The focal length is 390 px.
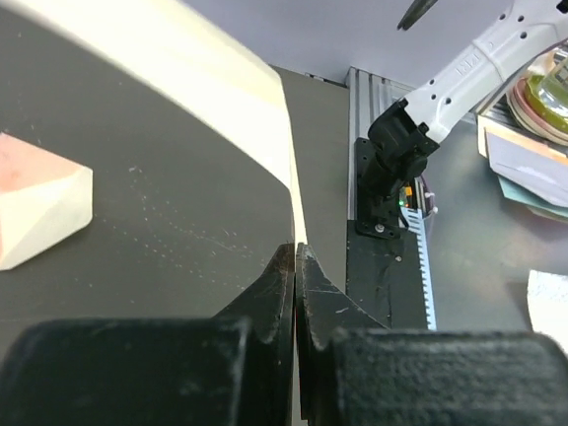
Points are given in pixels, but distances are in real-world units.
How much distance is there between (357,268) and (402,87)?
1.560 ft

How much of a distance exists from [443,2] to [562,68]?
34.9 centimetres

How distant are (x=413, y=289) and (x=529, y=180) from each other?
0.385m

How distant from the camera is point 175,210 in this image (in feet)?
1.659

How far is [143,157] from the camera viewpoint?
53.9 centimetres

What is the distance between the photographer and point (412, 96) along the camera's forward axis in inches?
19.33

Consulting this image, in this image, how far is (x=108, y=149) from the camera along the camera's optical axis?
1.740 ft

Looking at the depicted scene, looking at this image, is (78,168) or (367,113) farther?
(367,113)

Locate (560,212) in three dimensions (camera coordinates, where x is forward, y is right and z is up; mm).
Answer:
(704, 519, 1)

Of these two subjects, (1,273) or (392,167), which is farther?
(392,167)

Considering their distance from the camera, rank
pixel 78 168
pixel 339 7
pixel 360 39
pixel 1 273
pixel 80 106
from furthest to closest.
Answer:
1. pixel 360 39
2. pixel 339 7
3. pixel 80 106
4. pixel 78 168
5. pixel 1 273

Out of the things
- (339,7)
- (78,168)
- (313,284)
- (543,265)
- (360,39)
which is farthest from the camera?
(360,39)

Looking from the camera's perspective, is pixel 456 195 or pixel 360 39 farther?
pixel 360 39

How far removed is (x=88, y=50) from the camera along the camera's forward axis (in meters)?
0.625

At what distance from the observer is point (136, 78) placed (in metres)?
0.620

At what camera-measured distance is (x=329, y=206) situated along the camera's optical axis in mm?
581

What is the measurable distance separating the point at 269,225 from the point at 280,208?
0.113ft

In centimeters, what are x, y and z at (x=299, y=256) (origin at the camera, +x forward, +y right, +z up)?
(12.9, 0.5, -1.5)

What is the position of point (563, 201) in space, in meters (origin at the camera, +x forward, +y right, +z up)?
(0.707, 0.528, 0.021)

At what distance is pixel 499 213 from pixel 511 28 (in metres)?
0.354

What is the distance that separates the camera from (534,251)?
2.101 ft

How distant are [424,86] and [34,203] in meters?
0.497

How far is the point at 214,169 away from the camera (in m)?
0.561
